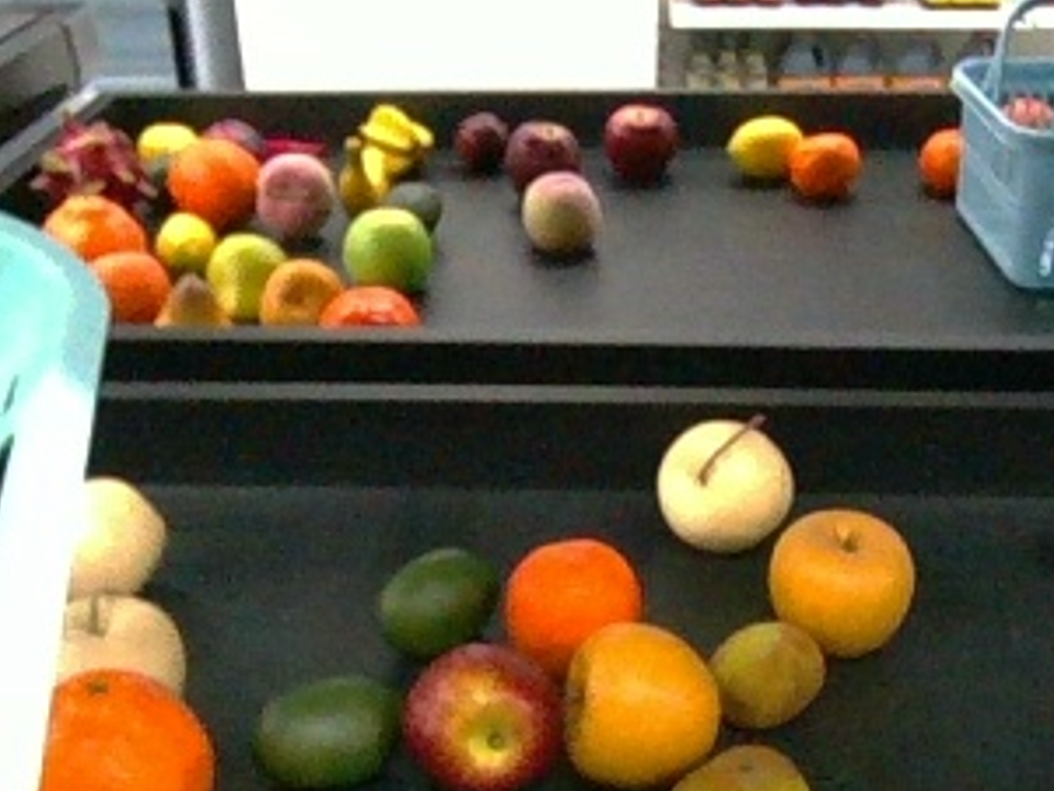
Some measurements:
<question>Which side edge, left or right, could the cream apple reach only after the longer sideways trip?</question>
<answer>left</answer>
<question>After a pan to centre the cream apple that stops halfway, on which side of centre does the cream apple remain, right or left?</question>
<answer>right</answer>
